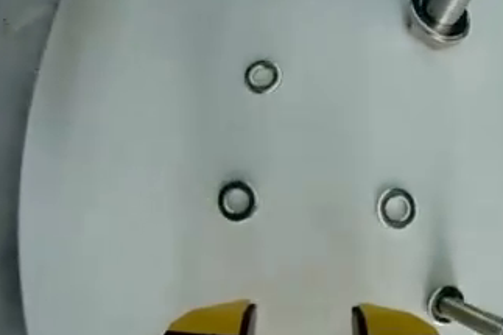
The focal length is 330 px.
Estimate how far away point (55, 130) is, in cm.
16.6
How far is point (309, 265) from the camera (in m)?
0.144
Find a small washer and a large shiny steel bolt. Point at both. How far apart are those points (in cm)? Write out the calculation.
Small washer: pixel (237, 198), depth: about 15.2 cm
Large shiny steel bolt: pixel (438, 8), depth: about 14.1 cm
Offset in the image plane: about 13.6 cm
Depth offset = 15.2 - 14.1 = 1.1 cm
Straight-line distance = sqrt(offset in the image plane^2 + depth offset^2) = sqrt(13.6^2 + 1.1^2) = 13.6 cm
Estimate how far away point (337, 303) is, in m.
0.140
